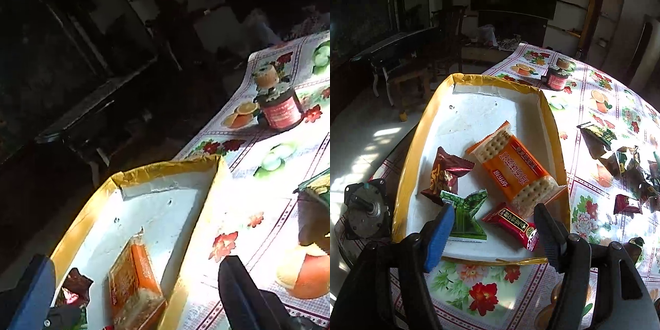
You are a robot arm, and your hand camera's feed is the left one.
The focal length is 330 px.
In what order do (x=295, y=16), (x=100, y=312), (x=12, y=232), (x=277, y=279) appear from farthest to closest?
1. (x=12, y=232)
2. (x=295, y=16)
3. (x=100, y=312)
4. (x=277, y=279)

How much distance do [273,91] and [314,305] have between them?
302mm

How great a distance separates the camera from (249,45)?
2.468m

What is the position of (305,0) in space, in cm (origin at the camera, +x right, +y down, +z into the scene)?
(107.3, -122.4, 207.0)

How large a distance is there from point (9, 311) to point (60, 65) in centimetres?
346.1

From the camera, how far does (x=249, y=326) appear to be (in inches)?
2.97

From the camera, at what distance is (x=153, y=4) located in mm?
2904

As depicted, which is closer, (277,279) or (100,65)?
(277,279)

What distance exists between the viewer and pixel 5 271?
97.01 inches

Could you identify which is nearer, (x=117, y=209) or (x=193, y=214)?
(x=193, y=214)

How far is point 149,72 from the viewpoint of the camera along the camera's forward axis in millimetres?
1999

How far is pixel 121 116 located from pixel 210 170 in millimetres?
1583

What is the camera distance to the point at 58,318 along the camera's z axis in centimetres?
21.5

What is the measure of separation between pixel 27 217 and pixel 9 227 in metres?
0.182

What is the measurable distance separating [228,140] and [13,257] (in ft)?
8.603

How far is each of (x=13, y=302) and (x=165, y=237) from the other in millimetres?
312

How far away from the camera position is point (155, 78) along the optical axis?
6.649 ft

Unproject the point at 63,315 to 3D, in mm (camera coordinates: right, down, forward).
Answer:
(-76, 115, 223)

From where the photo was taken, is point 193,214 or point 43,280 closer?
point 43,280

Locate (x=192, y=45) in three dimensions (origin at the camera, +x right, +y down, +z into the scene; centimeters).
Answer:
(27.6, -112.5, 293.7)

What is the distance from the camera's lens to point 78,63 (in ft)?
10.876

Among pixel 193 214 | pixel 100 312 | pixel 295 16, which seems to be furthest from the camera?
pixel 295 16

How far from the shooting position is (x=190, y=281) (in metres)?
0.281
